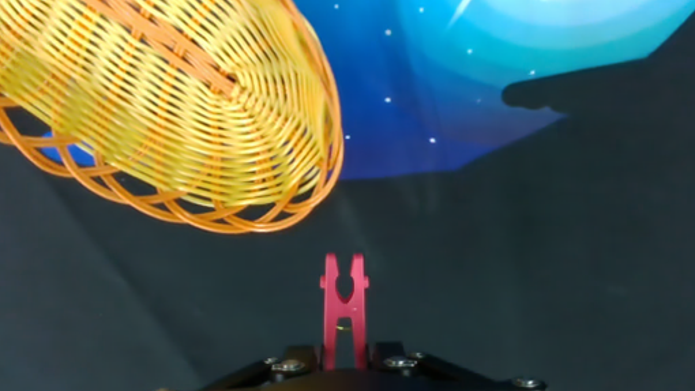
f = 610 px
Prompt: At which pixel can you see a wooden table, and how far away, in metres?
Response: The camera can't see the wooden table from here.

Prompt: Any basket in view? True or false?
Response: True

